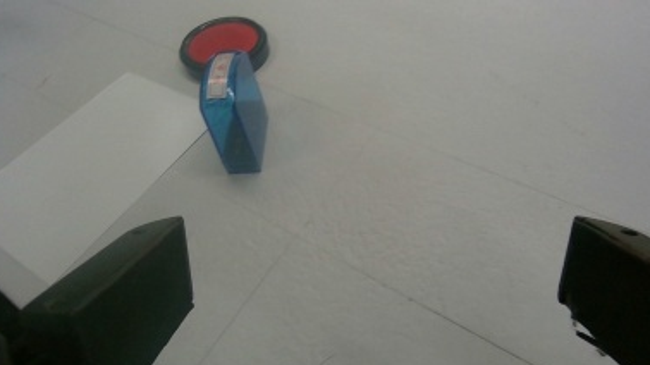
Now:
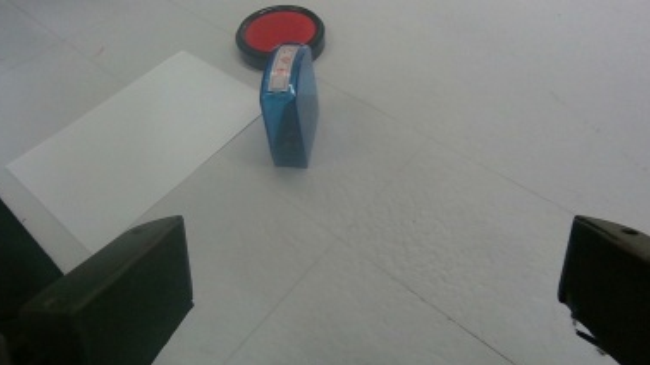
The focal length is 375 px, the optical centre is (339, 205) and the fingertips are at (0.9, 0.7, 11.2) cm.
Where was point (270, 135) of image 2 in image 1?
[218, 143]
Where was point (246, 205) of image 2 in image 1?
[203, 216]
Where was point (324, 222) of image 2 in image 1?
[280, 223]
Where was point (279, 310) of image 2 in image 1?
[243, 314]
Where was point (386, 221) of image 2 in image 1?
[341, 213]
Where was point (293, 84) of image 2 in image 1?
[231, 89]
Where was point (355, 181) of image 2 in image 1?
[308, 179]
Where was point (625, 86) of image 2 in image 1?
[559, 59]
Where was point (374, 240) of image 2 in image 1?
[331, 233]
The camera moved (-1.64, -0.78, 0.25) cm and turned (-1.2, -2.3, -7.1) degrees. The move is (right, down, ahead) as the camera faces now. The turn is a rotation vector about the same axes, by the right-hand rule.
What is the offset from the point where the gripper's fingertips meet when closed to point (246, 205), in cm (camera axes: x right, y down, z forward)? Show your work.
Same point in image 1: (203, 216)
Lens distortion: small
Without the rotation = (203, 216) rotated by (1.2, 2.3, 7.1) degrees = (220, 192)
Disparity in x = 220 - 246 = -26 px
Pixels from centre = 220 - 339 = -119 px
Depth = (focal length * move right - pixels from centre * move ahead) / disparity = (375 * (-1.64) - (-119) * 0.25) / (-26) = (-615 - (-29.75)) / (-26) = -585.25 / (-26) = 22.5 cm
Right of the camera = (x - centre x) * depth / focal length = (246 - 339) * 22.5 / 375 = -5.6 cm
Down from the camera = (y - centre y) * depth / focal length = (205 - 205) * 22.5 / 375 = 0.0 cm
From the fingertips = (right, down, depth) - fingertips = (-5.6, 0.0, 22.5) - (0.9, 0.7, 11.2) = (-6.5, -0.7, 11.3) cm
Is that point where the fingertips would close? no
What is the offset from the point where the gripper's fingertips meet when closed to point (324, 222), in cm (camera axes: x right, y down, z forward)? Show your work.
Same point in image 1: (280, 223)
Lens distortion: small
Without the rotation = (280, 223) rotated by (1.2, 2.3, 7.1) degrees = (294, 209)
Disparity in x = 294 - 324 = -30 px
Pixels from centre = 294 - 339 = -45 px
Depth = (focal length * move right - pixels from centre * move ahead) / disparity = (375 * (-1.64) - (-45) * 0.25) / (-30) = (-615 - (-11.25)) / (-30) = -603.75 / (-30) = 20.1 cm
Right of the camera = (x - centre x) * depth / focal length = (324 - 339) * 20.1 / 375 = -0.8 cm
Down from the camera = (y - centre y) * depth / focal length = (222 - 205) * 20.1 / 375 = 0.9 cm
From the fingertips = (right, down, depth) - fingertips = (-0.8, 0.9, 20.1) - (0.9, 0.7, 11.2) = (-1.7, 0.2, 8.9) cm
Is that point where the fingertips would close? no
